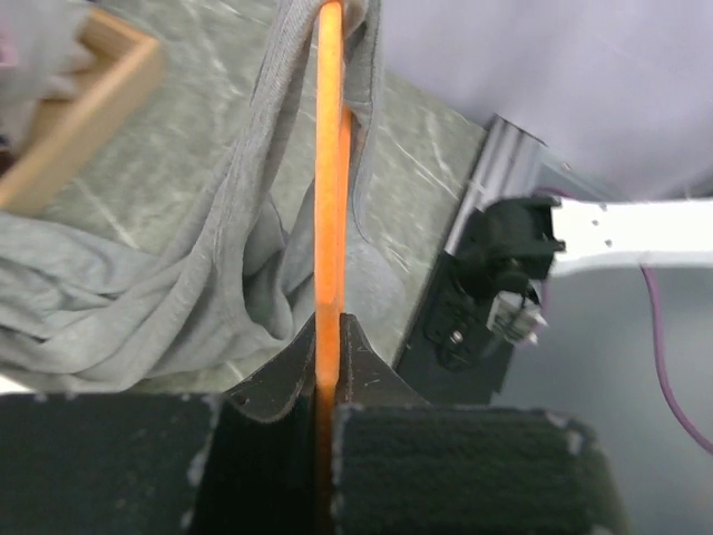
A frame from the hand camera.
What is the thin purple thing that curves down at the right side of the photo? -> A purple cable
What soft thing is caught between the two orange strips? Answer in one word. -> Cloth
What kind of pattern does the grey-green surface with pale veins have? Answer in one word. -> Marbled
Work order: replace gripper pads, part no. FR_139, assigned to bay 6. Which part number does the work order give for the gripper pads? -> The work order gives part number FR_139.
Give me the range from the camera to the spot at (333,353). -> 9.8cm
